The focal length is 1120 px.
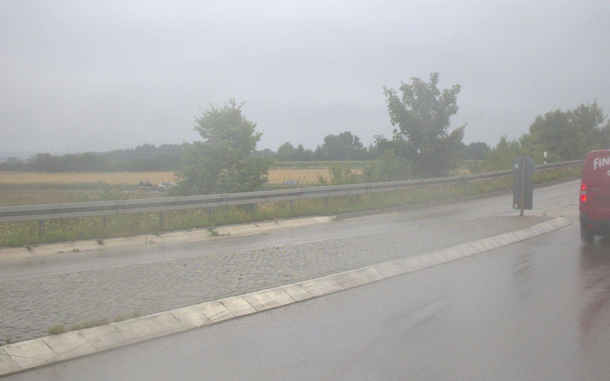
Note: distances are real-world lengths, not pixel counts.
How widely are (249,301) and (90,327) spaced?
281cm

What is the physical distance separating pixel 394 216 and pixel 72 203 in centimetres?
1055

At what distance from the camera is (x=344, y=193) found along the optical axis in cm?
3289

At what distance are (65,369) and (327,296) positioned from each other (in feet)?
17.2

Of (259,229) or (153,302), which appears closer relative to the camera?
(153,302)

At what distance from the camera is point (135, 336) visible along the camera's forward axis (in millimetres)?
10080

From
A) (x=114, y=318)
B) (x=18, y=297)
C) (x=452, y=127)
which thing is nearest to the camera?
(x=114, y=318)

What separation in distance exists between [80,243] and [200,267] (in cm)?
762

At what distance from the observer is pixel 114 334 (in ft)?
32.5

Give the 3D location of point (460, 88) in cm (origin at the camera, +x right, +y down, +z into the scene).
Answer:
(697, -454, 5010)

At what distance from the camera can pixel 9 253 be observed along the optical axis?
20442mm

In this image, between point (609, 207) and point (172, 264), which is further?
point (609, 207)

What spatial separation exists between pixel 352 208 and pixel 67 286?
1995 centimetres

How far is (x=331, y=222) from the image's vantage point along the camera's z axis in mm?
30554

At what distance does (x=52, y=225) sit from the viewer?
22.9 m

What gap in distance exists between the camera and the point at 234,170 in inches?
1443

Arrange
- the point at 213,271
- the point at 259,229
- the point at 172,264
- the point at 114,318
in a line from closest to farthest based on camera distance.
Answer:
the point at 114,318 < the point at 213,271 < the point at 172,264 < the point at 259,229

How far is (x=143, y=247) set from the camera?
22673 millimetres

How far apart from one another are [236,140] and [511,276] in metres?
21.3

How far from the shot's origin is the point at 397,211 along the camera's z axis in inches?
1359

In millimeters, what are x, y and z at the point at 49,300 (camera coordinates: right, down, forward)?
(-2715, 1160, 11887)

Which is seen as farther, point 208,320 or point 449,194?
point 449,194

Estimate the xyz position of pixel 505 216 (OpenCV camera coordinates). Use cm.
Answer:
(517, 66, 2880)
